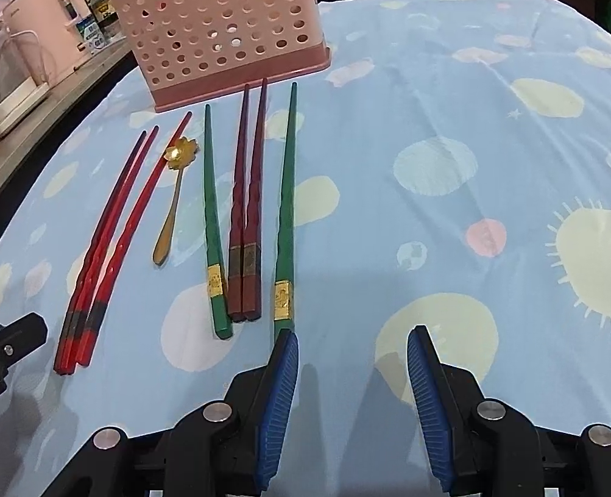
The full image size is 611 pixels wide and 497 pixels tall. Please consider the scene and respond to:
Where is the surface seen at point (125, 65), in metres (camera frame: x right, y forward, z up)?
(-0.354, 0.602, 0.342)

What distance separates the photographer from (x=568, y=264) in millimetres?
134

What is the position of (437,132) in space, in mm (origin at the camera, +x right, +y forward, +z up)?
(78, 209, 70)

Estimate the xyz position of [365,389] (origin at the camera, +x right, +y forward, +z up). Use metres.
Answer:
(0.021, 0.132, -0.052)

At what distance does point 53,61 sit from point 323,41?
0.664 meters

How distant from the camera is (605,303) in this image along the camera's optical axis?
0.117 m

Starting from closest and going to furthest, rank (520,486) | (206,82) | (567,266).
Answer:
(520,486) < (567,266) < (206,82)

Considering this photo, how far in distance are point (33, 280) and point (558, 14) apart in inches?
23.84

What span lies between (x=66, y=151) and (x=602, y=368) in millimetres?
524

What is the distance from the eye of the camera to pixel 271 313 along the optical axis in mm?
167

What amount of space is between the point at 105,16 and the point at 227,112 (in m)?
0.924

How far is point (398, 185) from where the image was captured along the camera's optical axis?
0.629ft

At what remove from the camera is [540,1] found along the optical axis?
1.176 ft

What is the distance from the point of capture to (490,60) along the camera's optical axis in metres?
0.255

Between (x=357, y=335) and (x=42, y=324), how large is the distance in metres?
0.180

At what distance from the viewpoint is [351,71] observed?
0.957 ft

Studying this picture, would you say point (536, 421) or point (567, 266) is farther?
point (567, 266)

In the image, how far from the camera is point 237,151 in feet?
0.826

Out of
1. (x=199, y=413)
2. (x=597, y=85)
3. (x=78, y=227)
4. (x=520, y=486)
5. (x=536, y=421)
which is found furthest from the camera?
(x=78, y=227)

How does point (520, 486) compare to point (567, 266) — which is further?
point (567, 266)

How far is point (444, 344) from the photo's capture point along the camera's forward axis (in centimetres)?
13.3

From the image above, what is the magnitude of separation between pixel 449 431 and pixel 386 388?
6.1cm
